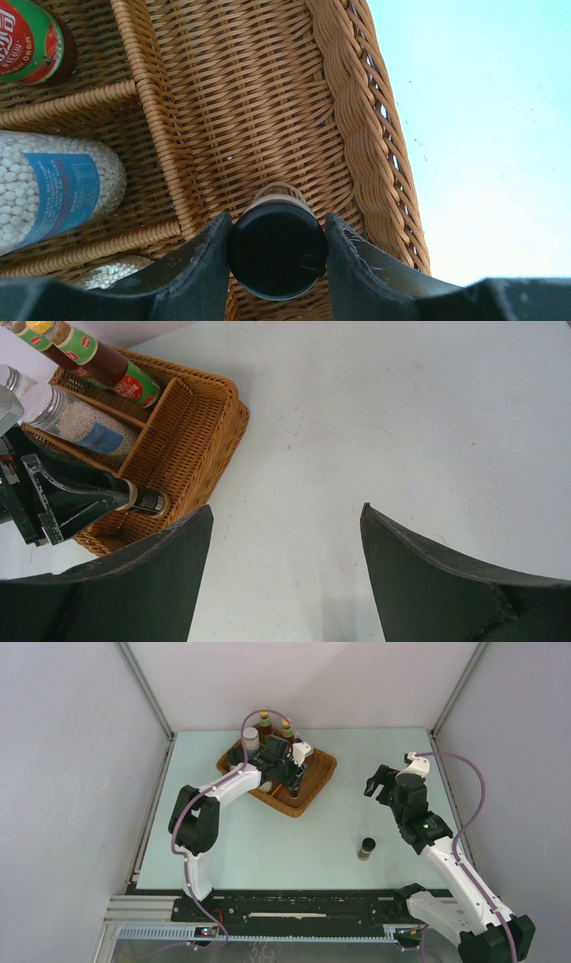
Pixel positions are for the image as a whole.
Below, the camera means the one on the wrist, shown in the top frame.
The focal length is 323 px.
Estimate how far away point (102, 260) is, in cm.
21.9
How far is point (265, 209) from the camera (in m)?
0.13
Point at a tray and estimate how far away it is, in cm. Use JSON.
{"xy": [353, 113], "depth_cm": 19.9}
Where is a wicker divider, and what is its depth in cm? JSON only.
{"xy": [162, 127], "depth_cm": 17.7}
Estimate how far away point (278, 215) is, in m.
0.13
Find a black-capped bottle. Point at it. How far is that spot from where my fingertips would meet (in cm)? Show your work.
Where the fingertips would meet: pixel (279, 219), depth ≈ 14.9 cm
Black-capped bottle: pixel (276, 255), depth ≈ 12.6 cm
Forward = object depth − fingertip depth = 12.6 − 14.9 = -2.3 cm
Right of the fingertips ≈ -0.1 cm
Down from the fingertips ≈ 1.2 cm
Distance = √(forward² + right² + down²) = √((-2.3)² + (-0.1)² + 1.2²) = 2.6 cm
